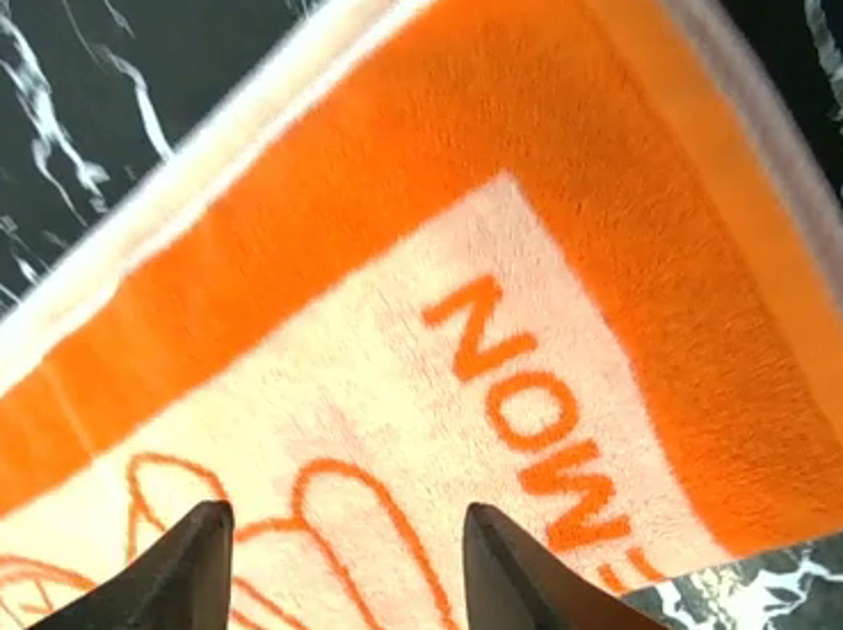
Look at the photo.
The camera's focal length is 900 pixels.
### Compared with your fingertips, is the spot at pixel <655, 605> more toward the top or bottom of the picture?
Bottom.

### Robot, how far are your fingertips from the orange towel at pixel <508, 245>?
About 111 millimeters.

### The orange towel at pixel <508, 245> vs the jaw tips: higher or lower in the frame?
Higher.

